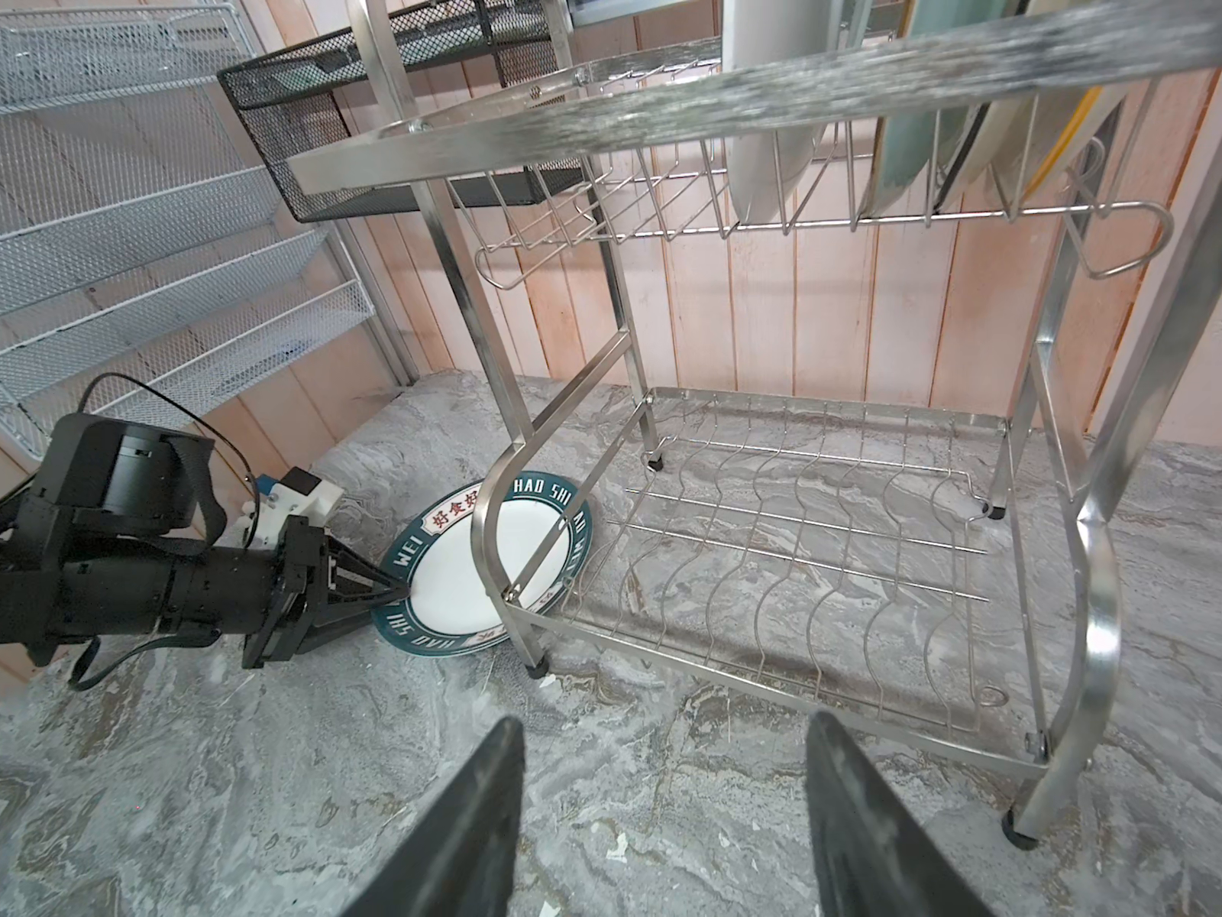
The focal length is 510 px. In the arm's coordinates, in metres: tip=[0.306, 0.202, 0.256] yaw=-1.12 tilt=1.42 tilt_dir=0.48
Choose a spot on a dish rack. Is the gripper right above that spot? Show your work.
Dish rack: at (800, 510)
Spot straight below the gripper: below the picture
Gap right in the picture ≈ 0.076 m
Gap up in the picture ≈ 0.313 m
Picture right, in the arm's axes = (cos(yaw), sin(yaw)) = (cos(-1.12), sin(-1.12)) = (0.436, -0.900)
Picture up, in the arm's axes = (-sin(yaw), cos(yaw)) = (0.900, 0.436)
Move = gap right × picture right + gap up × picture up = 0.076 × (0.436, -0.900) + 0.313 × (0.900, 0.436) = (0.315, 0.068) m
Goal = tip + move = (0.306, 0.202) + (0.315, 0.068) = (0.621, 0.270) m
Distance to move = √(0.315² + 0.068²) = 0.322 m
Lined up (within 0.02 m)? 0.322 ≥ 0.02, so no
